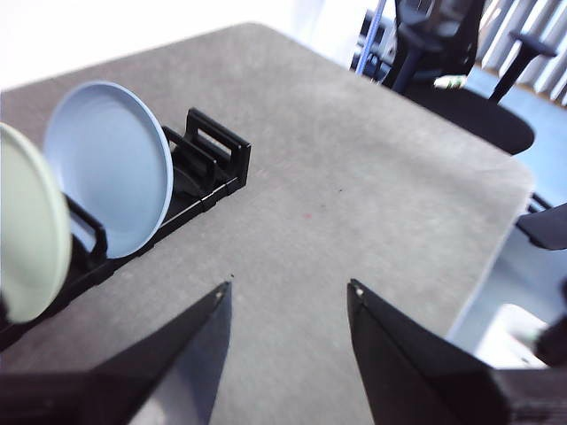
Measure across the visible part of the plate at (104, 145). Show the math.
True size ≈ 18.3 cm
Edges: (67, 94), (159, 226)
Size in pixels = √((159 − 67)² + (226 − 94)²) = 161 px
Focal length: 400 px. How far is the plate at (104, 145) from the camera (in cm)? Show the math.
Distance = focal length × true size / size in pixels = 400 × 18.3 / 161 = 45.5 cm
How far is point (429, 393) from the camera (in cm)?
7.5
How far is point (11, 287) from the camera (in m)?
0.414
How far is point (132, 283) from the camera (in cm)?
48.1
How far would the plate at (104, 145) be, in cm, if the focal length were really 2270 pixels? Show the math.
Distance = focal length × true size / size in pixels = 2270 × 18.3 / 161 = 258.0 cm
